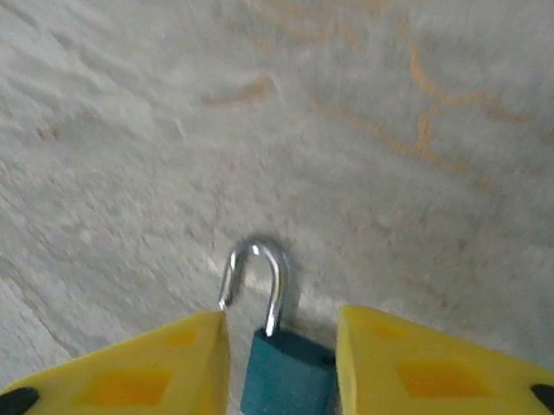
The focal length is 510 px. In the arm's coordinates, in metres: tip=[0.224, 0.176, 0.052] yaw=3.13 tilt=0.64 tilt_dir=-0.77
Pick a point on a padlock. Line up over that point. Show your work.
Padlock: pixel (287, 388)
Where the gripper would land: (359, 276)
Gap right in the image ≈ -0.016 m
Gap up in the image ≈ -0.028 m
Image right, in the arm's axes = (cos(yaw), sin(yaw)) = (cos(3.13), sin(3.13)) = (-1.000, 0.012)
Image up, in the arm's axes = (-sin(yaw), cos(yaw)) = (-0.012, -1.000)
Move = gap right × image right + gap up × image up = -0.016 × (-1.000, 0.012) + (-0.028) × (-0.012, -1.000) = (0.016, 0.028) m
Target = tip + move = (0.224, 0.176) + (0.016, 0.028) = (0.240, 0.204) m
Distance to move = √(0.016² + 0.028²) = 0.032 m
Lined up already (within 0.02 m)? 0.032 ≥ 0.02, so no
